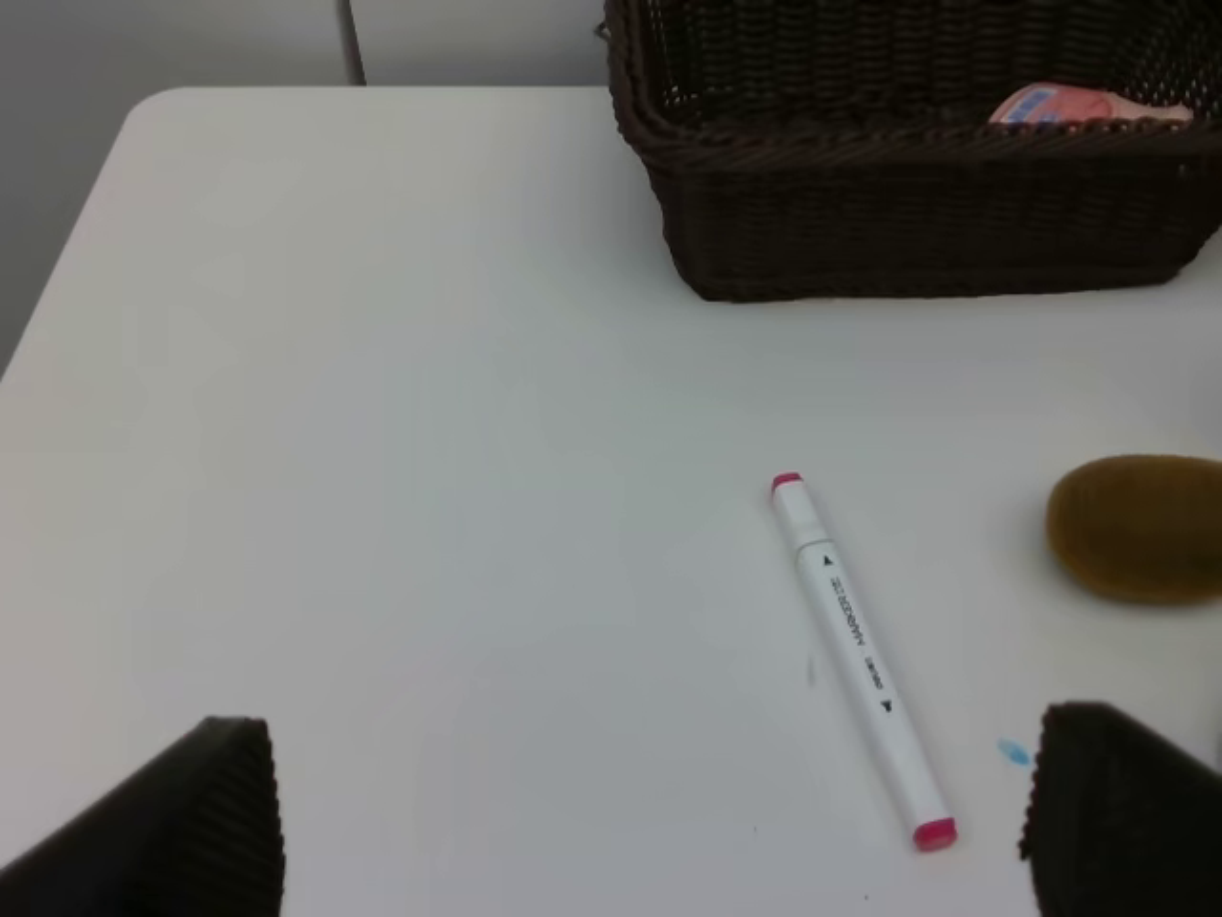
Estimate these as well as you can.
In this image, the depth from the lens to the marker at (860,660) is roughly 0.404 meters.
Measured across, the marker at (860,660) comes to 0.016 meters.
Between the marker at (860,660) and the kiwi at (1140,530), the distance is 0.118 meters.
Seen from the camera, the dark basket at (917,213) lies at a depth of 0.504 meters.
